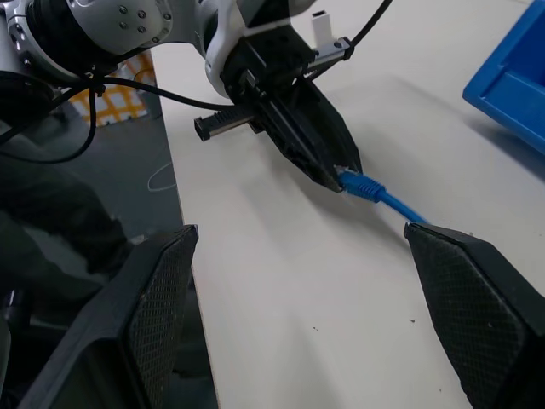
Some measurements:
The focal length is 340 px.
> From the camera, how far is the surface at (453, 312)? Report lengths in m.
approx. 0.077 meters
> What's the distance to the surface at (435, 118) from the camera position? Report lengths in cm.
approx. 27.1 centimeters
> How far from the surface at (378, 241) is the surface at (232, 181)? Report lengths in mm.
approx. 130 millimeters
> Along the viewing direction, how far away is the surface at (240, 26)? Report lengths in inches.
approx. 7.0 inches
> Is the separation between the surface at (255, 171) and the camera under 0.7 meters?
yes
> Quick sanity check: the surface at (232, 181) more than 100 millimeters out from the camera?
yes
